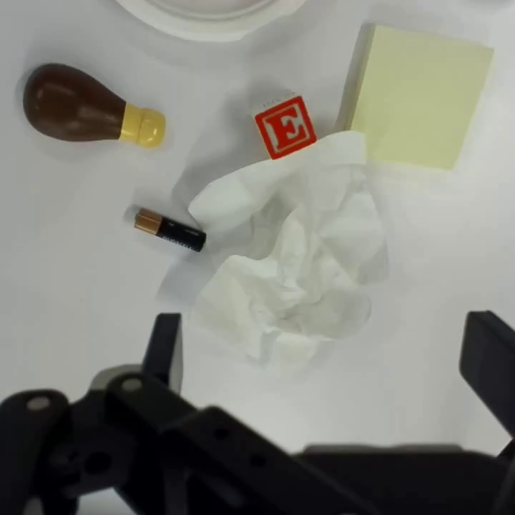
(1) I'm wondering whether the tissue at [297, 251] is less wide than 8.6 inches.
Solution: yes
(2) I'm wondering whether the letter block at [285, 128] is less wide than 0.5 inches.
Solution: no
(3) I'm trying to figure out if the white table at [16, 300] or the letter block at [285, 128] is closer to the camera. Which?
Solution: The letter block.
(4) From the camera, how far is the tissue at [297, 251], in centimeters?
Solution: 36.5 centimeters or so.
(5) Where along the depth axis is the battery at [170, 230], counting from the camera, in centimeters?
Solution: It's roughly 34.3 centimeters from the lens.
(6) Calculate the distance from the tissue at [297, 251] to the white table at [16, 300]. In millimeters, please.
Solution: The distance is about 201 millimeters.
